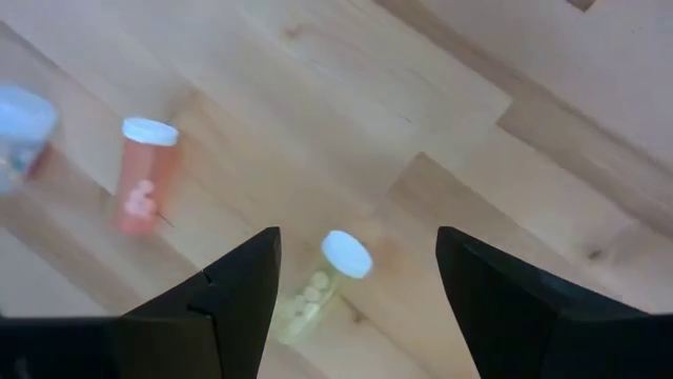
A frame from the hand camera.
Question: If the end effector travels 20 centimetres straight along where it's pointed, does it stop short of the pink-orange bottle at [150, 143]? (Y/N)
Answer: N.

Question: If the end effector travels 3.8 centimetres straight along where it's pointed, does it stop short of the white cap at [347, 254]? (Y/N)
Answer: Y.

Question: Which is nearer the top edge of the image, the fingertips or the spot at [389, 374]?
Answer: The fingertips are nearer the top of the image than the spot at [389, 374].

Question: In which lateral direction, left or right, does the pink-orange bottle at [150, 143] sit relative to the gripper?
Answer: It's left for the pink-orange bottle at [150, 143].

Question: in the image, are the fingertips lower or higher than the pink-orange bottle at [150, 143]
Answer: In the image, the fingertips appear lower than the pink-orange bottle at [150, 143].

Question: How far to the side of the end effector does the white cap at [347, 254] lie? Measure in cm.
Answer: It comes to 0.4 centimetres left.

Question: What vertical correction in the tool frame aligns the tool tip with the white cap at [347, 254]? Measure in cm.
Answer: You need 3.5 centimetres down.

